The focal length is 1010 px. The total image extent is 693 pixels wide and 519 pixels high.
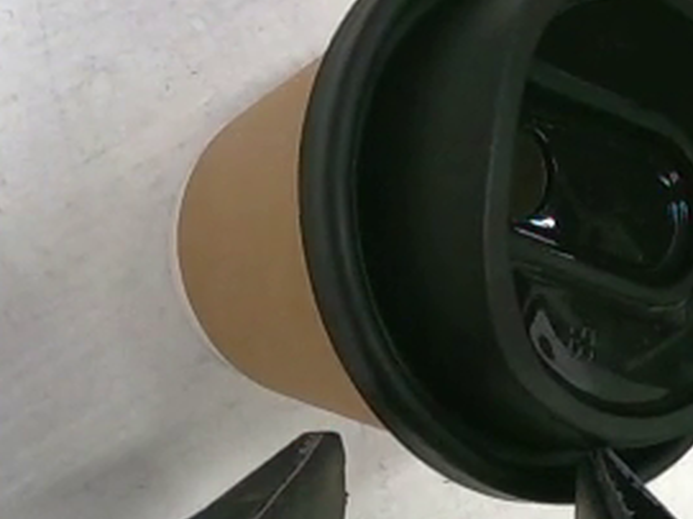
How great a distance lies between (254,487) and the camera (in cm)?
12.2

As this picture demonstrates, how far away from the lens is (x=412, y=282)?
0.13 metres

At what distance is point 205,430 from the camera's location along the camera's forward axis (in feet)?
0.72

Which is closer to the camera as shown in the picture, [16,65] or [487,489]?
[487,489]

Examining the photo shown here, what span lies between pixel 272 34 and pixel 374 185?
0.351ft

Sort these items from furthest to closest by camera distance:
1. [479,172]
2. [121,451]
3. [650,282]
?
[121,451] → [650,282] → [479,172]

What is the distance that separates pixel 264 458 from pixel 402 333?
0.10 meters

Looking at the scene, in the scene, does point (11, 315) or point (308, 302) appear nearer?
point (308, 302)

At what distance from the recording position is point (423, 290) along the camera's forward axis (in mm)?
128

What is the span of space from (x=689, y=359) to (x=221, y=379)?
108 mm

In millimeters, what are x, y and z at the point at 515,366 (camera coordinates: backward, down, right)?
(-125, 14, 21)

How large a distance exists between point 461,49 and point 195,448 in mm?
118

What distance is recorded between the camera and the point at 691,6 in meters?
0.15

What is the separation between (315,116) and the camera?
0.441 ft

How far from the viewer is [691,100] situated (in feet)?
0.51

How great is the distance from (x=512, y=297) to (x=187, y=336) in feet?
0.35

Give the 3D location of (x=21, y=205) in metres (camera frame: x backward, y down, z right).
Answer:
(-0.203, -0.010, -0.061)

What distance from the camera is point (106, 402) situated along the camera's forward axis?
0.21 metres

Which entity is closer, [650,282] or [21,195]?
[650,282]

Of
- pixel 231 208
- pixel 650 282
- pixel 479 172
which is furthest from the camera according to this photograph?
pixel 231 208

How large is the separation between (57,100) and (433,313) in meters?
0.11

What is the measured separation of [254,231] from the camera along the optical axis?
17.1 cm

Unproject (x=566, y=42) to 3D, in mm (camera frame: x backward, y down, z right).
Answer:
(-143, -31, 31)
